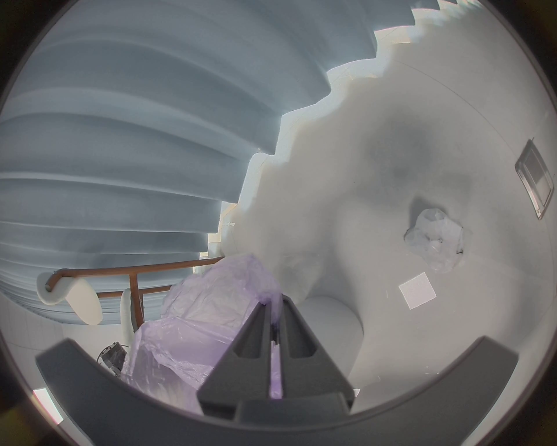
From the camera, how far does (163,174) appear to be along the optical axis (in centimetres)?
33.5

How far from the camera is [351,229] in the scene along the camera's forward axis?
299 millimetres

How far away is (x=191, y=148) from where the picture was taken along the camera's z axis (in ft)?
1.199

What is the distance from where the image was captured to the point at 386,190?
25.0 centimetres

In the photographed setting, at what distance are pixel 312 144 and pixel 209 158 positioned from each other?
11.92 inches

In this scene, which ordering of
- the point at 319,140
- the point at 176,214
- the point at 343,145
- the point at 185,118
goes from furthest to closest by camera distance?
the point at 176,214
the point at 319,140
the point at 343,145
the point at 185,118

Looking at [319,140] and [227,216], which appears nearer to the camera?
[319,140]

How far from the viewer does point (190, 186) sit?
0.401 metres

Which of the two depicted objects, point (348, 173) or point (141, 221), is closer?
point (348, 173)

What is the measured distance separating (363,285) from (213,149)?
1.751 ft

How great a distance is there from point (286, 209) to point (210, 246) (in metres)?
0.519

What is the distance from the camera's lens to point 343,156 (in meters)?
0.315

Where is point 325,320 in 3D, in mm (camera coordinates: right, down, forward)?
(86, 172, 234)

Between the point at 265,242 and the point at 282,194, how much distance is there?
16.4 centimetres

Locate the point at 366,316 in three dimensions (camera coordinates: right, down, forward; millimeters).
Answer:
(186, 193, 256)

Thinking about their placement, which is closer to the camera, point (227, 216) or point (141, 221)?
point (141, 221)

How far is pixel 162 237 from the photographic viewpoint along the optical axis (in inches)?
22.09

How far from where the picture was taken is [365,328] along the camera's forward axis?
25.3 cm

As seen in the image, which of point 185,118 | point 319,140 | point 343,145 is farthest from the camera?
point 319,140

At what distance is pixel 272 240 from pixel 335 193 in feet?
0.755

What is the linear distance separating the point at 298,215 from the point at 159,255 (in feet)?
2.424

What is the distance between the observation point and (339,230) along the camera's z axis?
1.042 feet

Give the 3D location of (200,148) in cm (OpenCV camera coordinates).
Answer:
(-22.7, -21.9, 38.3)
